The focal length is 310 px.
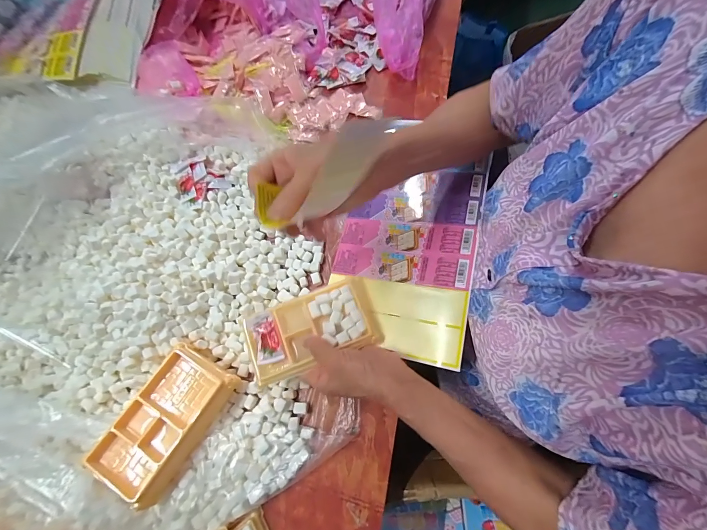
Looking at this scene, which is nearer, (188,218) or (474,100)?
(474,100)

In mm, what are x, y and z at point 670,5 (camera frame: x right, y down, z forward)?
(174, -143, 169)

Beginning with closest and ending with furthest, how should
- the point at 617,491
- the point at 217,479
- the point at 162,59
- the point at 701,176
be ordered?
1. the point at 701,176
2. the point at 617,491
3. the point at 217,479
4. the point at 162,59

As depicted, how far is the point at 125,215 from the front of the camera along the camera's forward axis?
43.5 centimetres

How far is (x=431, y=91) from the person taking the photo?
0.497 m

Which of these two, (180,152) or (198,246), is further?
(180,152)

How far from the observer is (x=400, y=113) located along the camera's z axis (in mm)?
493

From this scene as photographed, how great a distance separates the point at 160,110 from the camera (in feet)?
1.545

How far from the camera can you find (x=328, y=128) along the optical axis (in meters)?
0.495

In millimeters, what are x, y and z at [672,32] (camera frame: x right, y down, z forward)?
(175, -128, 169)

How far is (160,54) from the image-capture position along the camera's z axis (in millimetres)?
504

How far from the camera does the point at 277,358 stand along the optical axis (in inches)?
13.07

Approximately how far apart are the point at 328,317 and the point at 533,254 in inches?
8.40

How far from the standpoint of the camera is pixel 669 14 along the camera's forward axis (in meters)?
0.171

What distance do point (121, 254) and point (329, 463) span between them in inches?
14.52

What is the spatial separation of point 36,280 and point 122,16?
17.49 inches

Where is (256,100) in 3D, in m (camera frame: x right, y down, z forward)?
(-0.154, -0.262, 0.500)

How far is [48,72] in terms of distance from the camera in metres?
0.510

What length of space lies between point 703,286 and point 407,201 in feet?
0.966

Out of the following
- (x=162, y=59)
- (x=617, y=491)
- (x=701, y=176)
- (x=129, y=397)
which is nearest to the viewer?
(x=701, y=176)

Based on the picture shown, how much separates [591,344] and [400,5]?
1.900 feet

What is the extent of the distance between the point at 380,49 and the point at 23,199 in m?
0.613

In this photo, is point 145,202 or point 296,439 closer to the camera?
point 296,439
